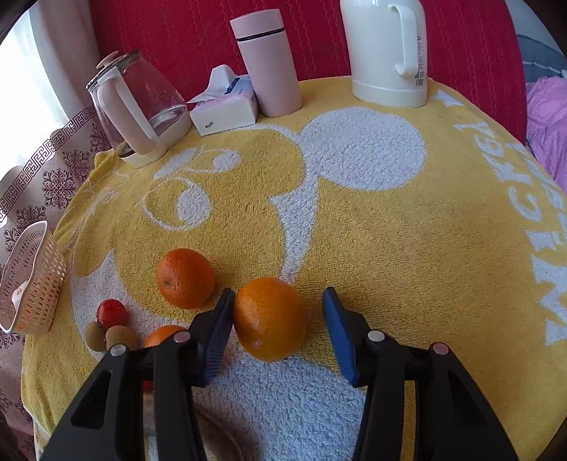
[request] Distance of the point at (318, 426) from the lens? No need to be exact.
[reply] ~0.08 meters
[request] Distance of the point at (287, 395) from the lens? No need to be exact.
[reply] ~0.10 meters
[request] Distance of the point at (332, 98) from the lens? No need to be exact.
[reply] ~0.30 meters
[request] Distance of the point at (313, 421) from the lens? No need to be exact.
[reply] ~0.08 meters
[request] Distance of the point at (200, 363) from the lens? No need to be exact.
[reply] ~0.07 meters
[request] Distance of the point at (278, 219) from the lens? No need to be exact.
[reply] ~0.17 meters
